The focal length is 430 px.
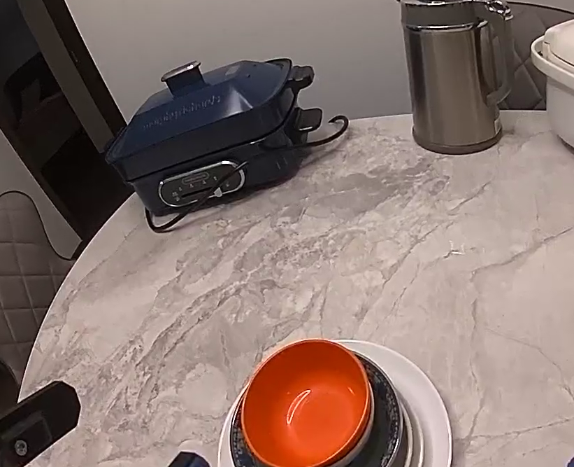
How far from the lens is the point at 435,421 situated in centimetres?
32.8

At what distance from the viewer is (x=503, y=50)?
1.658 ft

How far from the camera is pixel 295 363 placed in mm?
356

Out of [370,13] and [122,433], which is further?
[370,13]

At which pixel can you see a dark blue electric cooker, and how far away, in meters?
(210, 134), 0.636 meters

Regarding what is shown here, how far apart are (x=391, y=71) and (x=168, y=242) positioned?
2.430 ft

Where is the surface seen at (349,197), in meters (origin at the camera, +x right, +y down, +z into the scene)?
(0.089, -0.053, 0.626)

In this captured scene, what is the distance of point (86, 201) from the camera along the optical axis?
8.413ft

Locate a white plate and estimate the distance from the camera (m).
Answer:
(426, 463), 0.307 m

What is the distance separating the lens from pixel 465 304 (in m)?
0.427

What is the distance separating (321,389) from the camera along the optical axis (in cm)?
35.2

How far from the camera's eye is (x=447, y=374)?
1.235 feet

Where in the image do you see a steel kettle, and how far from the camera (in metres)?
(451, 71), 0.559 metres

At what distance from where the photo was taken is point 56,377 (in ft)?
1.926

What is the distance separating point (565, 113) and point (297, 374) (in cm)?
50.8

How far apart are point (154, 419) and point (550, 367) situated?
1.458 feet

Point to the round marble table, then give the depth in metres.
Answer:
(525,295), 0.409 metres

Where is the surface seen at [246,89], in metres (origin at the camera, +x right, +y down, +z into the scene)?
(-0.069, -0.219, 0.631)

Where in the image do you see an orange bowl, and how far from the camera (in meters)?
[307, 402], 0.350 meters

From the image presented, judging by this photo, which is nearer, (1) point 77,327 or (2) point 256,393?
(2) point 256,393

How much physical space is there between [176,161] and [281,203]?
18.5cm

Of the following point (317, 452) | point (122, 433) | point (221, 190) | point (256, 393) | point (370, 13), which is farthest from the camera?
point (370, 13)
